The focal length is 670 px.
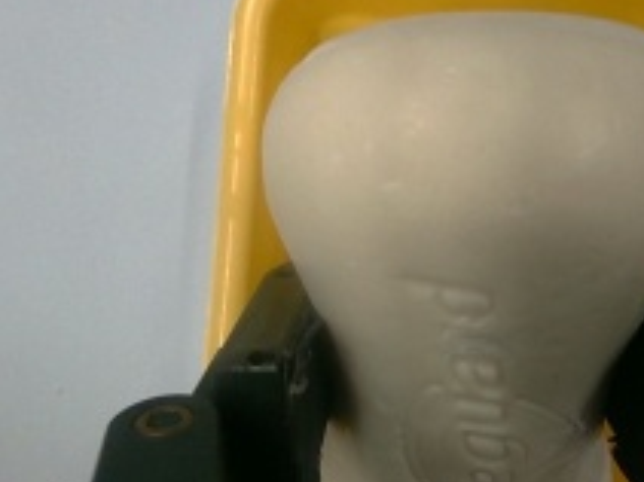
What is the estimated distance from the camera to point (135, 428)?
0.223ft

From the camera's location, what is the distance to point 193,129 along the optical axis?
15.9 centimetres

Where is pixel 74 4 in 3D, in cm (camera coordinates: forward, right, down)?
(16.1, -5.5, -5.4)

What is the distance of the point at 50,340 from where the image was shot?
16.1 cm

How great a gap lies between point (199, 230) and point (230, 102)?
4.1 centimetres

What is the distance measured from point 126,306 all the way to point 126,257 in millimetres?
11

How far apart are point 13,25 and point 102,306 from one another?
0.219ft

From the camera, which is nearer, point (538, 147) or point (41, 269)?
point (538, 147)

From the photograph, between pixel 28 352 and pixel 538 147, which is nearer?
pixel 538 147

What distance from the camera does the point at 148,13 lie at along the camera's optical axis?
0.525 feet

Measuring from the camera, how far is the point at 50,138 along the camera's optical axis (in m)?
0.161

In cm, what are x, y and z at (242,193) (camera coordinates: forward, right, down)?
(12.4, -1.4, -0.8)

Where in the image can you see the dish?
(257,114)

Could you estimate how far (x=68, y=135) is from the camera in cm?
16.1

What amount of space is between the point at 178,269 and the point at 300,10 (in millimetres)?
65

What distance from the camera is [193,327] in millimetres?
159

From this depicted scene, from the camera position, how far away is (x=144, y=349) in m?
0.159
